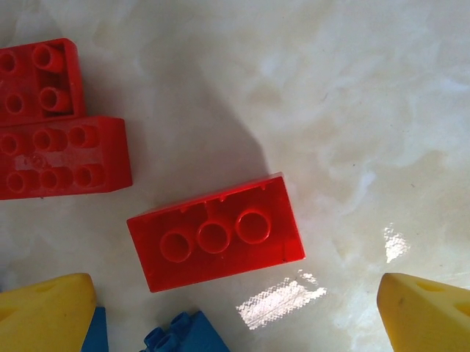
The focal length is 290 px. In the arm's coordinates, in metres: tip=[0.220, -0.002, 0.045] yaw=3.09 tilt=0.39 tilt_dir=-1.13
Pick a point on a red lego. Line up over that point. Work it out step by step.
Red lego: pixel (237, 230)
Spot straight below the gripper: (245, 266)
Error right in the picture: about -0.003 m
Error up in the picture: about 0.014 m
Picture right, in the arm's axes = (cos(yaw), sin(yaw)) = (cos(3.09), sin(3.09)) = (-0.999, 0.052)
Picture up, in the arm's axes = (-sin(yaw), cos(yaw)) = (-0.052, -0.999)
Move = error right * picture right + error up * picture up = -0.003 * (-0.999, 0.052) + 0.014 * (-0.052, -0.999) = (0.002, -0.014) m
Goal = tip + move = (0.220, -0.002) + (0.002, -0.014) = (0.222, -0.016) m
Distance to move = sqrt(0.002^2 + (-0.014)^2) = 0.014 m
Already lined up (within 0.02 m)? 0.014 < 0.02, so yes
